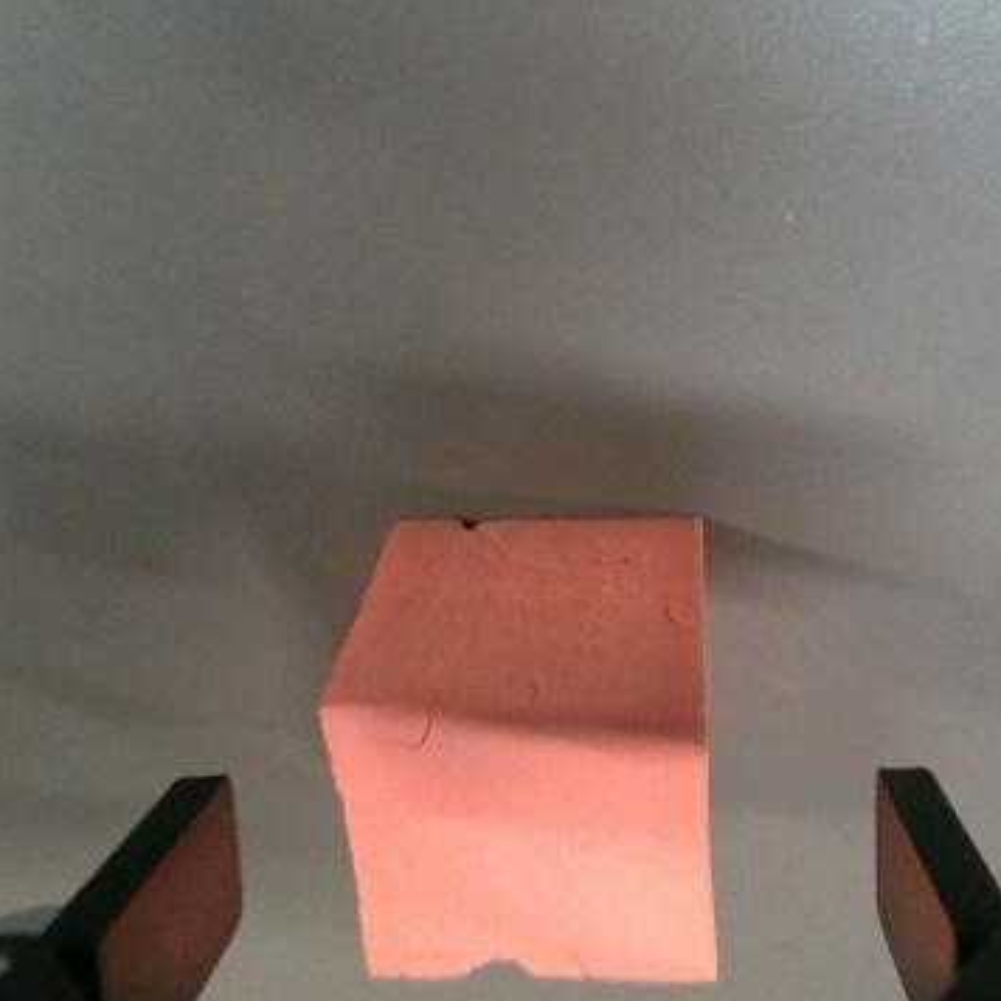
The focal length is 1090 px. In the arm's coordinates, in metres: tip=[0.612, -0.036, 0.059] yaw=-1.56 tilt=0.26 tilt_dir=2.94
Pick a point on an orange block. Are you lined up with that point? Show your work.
Orange block: at (515, 698)
Where the gripper would land: (559, 796)
Gap right in the image ≈ -0.006 m
Gap up in the image ≈ 0.015 m
Image right, in the arm's axes = (cos(yaw), sin(yaw)) = (cos(-1.56), sin(-1.56)) = (0.011, -1.000)
Image up, in the arm's axes = (-sin(yaw), cos(yaw)) = (1.000, 0.011)
Move = gap right × image right + gap up × image up = -0.006 × (0.011, -1.000) + 0.015 × (1.000, 0.011) = (0.015, 0.006) m
Goal = tip + move = (0.612, -0.036) + (0.015, 0.006) = (0.627, -0.030) m
Length of the move = √(0.015² + 0.006²) = 0.016 m
Lined up (within 0.02 m)? 0.016 < 0.02, so yes
